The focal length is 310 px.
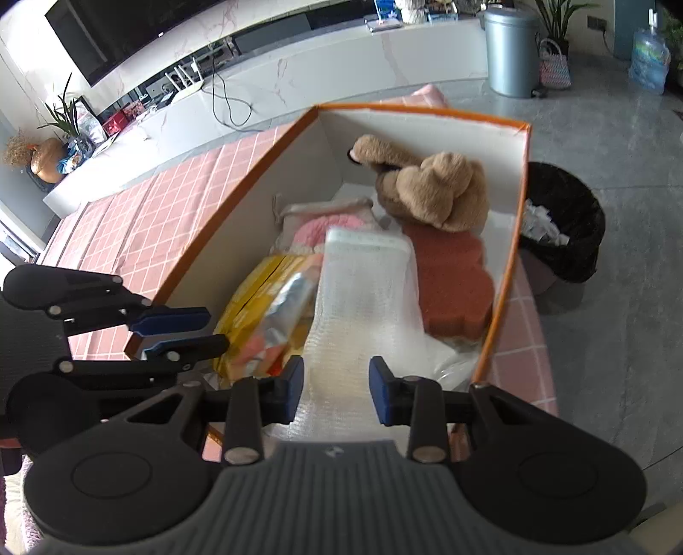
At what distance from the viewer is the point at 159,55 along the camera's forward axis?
121.9cm

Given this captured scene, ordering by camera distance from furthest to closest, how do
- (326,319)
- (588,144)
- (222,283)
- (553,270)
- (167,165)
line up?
(167,165) → (588,144) → (553,270) → (222,283) → (326,319)

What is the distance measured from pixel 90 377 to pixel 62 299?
5.6 centimetres

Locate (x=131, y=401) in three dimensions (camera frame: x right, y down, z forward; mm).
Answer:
(-94, 52, 117)

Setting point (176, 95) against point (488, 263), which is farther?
point (176, 95)

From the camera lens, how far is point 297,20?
1.17m

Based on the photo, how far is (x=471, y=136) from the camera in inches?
9.18

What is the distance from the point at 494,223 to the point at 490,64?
1.29m

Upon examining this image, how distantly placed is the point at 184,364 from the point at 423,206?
17.4 cm

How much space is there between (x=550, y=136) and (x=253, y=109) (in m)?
1.32

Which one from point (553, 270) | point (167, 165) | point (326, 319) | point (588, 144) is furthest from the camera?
point (167, 165)

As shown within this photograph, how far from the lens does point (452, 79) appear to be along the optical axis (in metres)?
1.21

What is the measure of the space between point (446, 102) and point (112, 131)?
6.775 ft

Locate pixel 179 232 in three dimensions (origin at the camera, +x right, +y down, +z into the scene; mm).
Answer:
(-228, -78, 417)

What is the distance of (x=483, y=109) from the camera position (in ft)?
3.46

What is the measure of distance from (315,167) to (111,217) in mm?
512

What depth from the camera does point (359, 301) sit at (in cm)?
19.2

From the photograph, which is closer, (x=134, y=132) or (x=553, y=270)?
(x=553, y=270)

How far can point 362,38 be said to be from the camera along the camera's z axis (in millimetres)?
1070

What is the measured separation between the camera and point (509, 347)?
0.713ft

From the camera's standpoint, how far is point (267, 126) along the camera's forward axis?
138.9cm

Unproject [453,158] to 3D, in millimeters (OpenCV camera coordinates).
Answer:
(77, -85, 191)

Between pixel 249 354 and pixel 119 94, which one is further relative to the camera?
pixel 119 94
